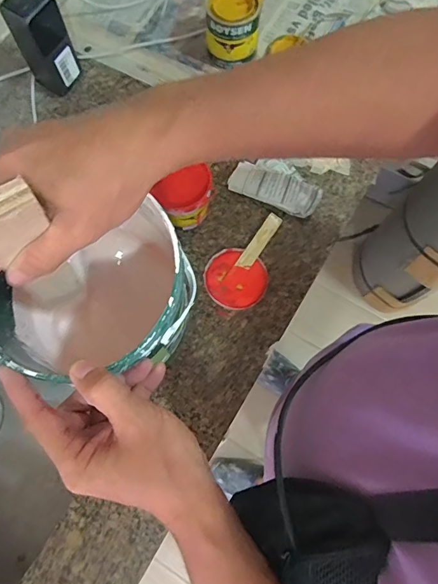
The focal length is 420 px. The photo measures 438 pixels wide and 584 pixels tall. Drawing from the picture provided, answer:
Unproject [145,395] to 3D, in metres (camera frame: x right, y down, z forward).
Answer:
(-0.058, 0.081, 0.327)

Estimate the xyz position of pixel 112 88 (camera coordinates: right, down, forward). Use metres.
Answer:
(-0.160, -0.306, 0.616)

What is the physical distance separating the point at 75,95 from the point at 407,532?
0.65 meters

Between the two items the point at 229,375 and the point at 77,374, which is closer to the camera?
the point at 77,374

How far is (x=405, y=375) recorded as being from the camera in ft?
0.95

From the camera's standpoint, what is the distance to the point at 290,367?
136.7 centimetres

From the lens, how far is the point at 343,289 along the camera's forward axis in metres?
1.48

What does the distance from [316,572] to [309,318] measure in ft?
4.02

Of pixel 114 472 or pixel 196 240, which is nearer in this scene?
pixel 114 472

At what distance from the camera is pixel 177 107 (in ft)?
0.80

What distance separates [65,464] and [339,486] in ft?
0.60

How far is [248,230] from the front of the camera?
0.55 m

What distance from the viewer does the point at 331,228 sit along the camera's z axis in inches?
21.91

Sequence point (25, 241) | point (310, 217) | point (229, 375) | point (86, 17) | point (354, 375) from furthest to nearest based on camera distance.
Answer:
point (86, 17) > point (310, 217) > point (229, 375) > point (354, 375) > point (25, 241)

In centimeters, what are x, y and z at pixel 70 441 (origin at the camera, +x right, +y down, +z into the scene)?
(-9.9, 10.0, 27.6)

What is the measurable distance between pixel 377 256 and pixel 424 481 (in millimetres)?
1132

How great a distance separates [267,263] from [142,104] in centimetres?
32.8

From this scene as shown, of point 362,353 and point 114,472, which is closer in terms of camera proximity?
point 114,472

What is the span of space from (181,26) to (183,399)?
0.53m

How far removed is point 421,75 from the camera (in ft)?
0.84

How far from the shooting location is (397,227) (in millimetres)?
1179

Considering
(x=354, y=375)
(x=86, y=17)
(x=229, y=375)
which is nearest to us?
(x=354, y=375)

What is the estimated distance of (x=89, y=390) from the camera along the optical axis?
27.0 centimetres
